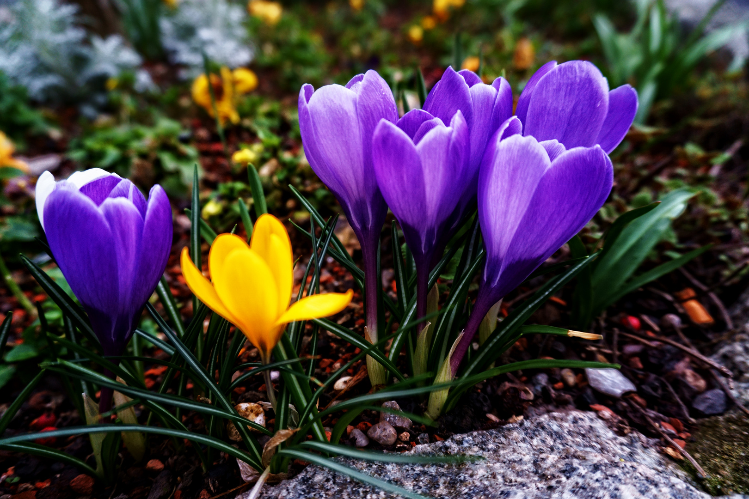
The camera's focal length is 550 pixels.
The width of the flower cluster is 8.2 centimeters.
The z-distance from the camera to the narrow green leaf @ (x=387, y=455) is 12.8 centimeters.
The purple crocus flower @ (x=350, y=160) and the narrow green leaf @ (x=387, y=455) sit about 7.8 centimeters from each other.
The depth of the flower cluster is 15.2 centimeters.
